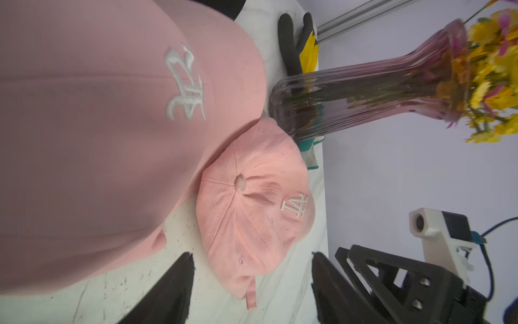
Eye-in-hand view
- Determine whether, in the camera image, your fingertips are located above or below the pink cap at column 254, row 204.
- below
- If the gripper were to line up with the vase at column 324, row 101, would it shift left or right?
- right
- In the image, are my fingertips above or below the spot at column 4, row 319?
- above
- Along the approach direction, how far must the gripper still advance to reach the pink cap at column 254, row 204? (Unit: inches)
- around 3.6 inches
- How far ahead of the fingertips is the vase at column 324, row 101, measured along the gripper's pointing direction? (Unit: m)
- around 0.201 metres
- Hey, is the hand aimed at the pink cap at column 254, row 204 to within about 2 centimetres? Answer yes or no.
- no
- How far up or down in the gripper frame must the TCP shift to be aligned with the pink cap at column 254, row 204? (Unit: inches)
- 1.5 inches down
